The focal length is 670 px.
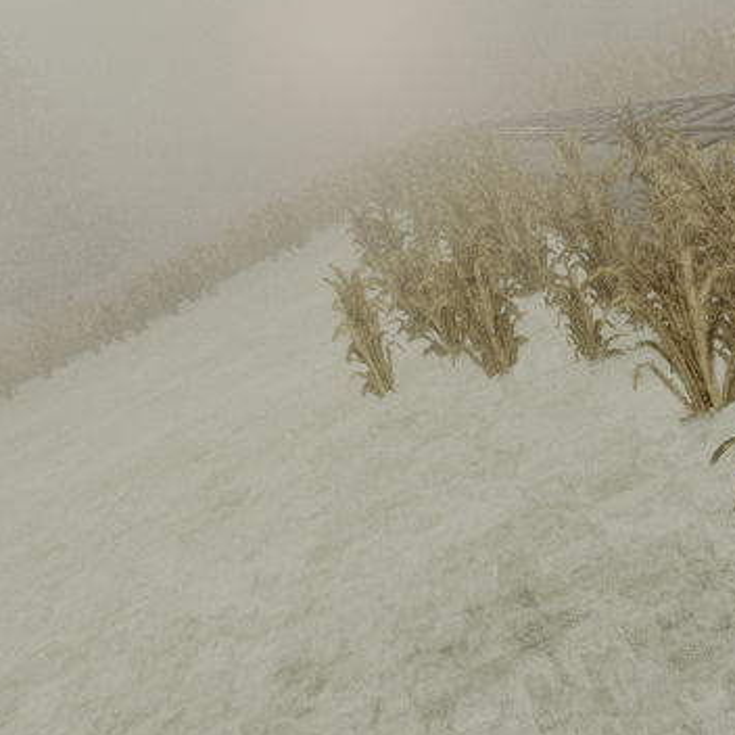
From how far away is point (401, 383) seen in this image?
995cm

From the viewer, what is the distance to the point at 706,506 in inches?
219

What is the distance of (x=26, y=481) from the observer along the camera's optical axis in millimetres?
12872

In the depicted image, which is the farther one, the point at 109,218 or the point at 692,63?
the point at 109,218

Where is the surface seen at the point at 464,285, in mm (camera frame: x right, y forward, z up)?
(1078, 7738, 985)

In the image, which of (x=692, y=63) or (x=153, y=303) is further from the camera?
(x=153, y=303)

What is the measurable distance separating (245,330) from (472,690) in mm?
13162

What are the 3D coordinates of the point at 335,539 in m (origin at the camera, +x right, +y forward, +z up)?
(-0.37, 7.04, -1.66)

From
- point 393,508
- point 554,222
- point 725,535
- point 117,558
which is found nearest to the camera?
point 725,535

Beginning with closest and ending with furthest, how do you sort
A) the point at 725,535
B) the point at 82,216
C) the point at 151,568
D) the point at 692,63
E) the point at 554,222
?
the point at 725,535
the point at 151,568
the point at 554,222
the point at 692,63
the point at 82,216

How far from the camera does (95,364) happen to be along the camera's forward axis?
2141 centimetres

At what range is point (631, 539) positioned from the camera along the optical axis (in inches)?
218

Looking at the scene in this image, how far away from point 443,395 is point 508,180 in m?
5.90

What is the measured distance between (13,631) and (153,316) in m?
16.9

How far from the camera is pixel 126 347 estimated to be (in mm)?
21838

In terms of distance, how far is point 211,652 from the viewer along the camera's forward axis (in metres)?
6.22

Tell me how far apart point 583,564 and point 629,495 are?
0.84 meters

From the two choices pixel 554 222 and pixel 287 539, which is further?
pixel 554 222

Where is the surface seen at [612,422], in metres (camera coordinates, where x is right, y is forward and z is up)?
(2.36, 7.01, -0.47)
